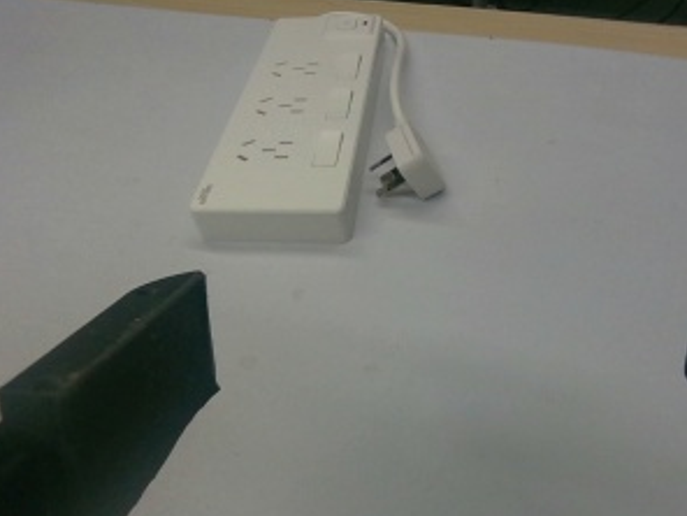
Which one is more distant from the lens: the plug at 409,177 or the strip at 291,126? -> the strip
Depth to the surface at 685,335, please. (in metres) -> about 0.215 m
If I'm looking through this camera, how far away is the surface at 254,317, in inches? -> about 10.2 in
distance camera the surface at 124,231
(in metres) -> about 0.313 m
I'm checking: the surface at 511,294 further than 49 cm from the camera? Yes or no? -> no
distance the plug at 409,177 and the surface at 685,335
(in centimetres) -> about 15.6 cm
